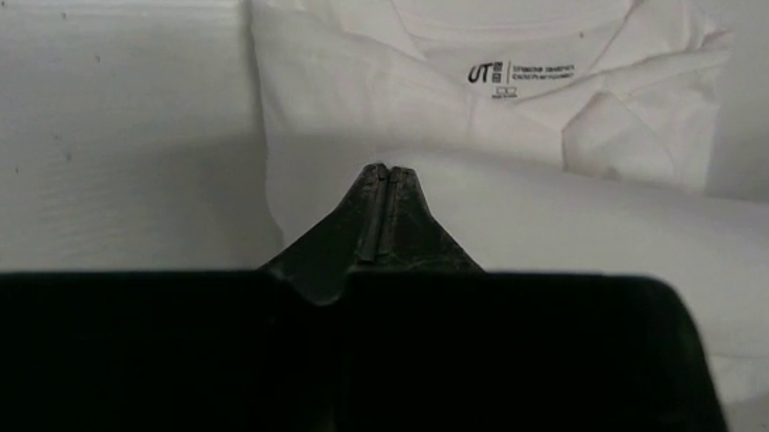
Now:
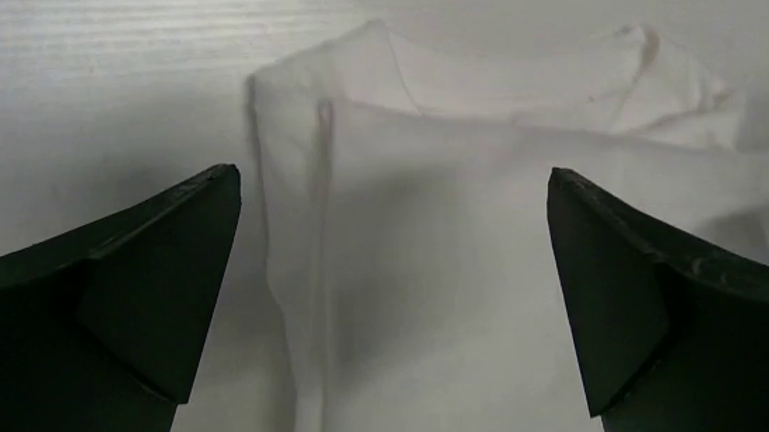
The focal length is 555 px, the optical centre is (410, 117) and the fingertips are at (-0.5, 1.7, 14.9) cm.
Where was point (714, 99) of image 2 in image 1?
[704, 39]
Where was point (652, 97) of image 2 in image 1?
[641, 36]
